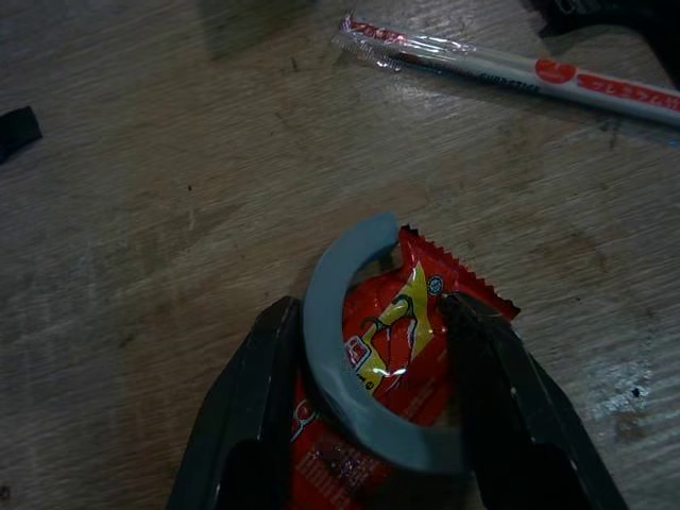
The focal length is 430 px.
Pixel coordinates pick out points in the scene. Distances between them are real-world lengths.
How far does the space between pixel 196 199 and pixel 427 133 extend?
0.07 meters

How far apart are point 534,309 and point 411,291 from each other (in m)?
0.03

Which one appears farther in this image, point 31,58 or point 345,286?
point 31,58

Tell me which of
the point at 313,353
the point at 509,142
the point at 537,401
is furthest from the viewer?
the point at 509,142

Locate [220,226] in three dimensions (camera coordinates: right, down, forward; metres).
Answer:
(-0.035, -0.007, 0.122)

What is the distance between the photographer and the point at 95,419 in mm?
109

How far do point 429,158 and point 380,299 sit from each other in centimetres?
4.5

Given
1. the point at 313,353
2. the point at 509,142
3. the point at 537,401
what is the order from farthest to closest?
the point at 509,142 → the point at 313,353 → the point at 537,401

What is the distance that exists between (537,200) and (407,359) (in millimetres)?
57

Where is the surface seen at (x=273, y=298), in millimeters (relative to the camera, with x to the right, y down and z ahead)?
(-19, 12, 115)

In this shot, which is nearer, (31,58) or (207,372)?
(207,372)

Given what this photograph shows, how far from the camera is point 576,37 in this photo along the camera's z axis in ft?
0.43

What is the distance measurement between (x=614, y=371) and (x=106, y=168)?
0.15m

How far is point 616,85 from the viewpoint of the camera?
120 millimetres

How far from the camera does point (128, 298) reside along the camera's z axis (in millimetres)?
118

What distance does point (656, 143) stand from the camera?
0.390ft

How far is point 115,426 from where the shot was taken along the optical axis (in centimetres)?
10.8

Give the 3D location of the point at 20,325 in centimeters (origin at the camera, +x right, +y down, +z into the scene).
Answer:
(-8.9, 2.0, 11.8)

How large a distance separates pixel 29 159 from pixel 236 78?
0.226 feet

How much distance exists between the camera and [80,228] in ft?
0.41

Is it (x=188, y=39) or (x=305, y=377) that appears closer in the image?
(x=305, y=377)

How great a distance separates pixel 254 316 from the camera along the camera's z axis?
11.4 centimetres

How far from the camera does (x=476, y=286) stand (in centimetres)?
10.9
